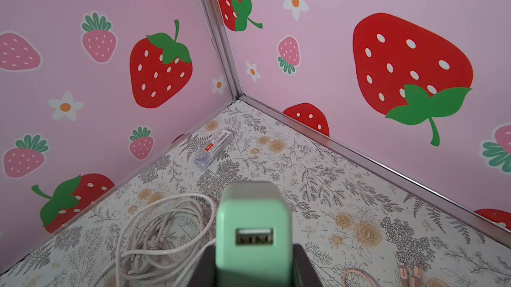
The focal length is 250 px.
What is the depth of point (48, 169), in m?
0.566
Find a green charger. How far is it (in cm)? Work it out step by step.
Position in the image: (252, 252)
Opposite edges: (215, 264), (292, 264)
Apparent size = 292 - 215 = 77 px
Real size ≈ 2.4 cm
Depth = focal length * real size / apparent size = 250 * 2.4 / 77 = 7.8 cm
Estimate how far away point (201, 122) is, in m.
0.803
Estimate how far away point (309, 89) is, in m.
0.581
